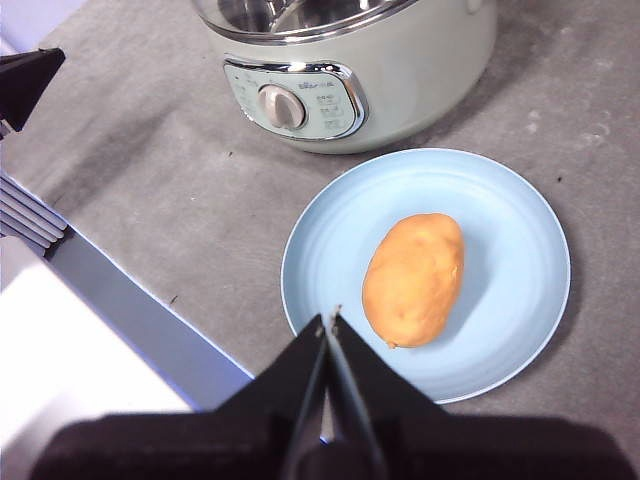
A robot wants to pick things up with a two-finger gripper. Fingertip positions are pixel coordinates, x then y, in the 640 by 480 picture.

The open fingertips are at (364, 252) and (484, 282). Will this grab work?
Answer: Yes

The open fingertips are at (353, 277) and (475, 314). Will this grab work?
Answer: Yes

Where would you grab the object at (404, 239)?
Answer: [[360, 268], [475, 302]]

